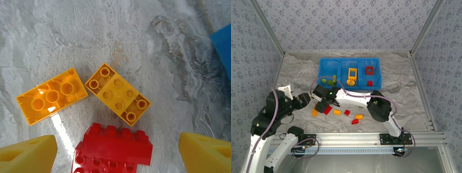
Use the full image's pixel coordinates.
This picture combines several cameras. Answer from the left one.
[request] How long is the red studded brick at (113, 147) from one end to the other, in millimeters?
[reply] 63 mm.
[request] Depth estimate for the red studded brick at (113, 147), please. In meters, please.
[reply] 0.126 m.
